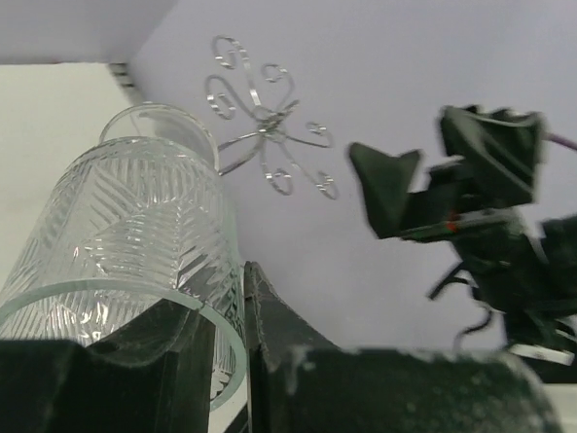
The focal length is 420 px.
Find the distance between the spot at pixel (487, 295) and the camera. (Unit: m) 0.369 metres.
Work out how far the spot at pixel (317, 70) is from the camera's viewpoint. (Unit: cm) 76.4 centimetres.
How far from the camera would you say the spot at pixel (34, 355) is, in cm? 3.1 centimetres.
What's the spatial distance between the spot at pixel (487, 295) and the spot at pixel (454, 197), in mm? 101 millimetres.
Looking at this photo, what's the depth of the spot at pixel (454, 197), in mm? 325 millimetres.
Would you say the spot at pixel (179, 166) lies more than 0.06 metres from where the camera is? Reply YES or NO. YES.
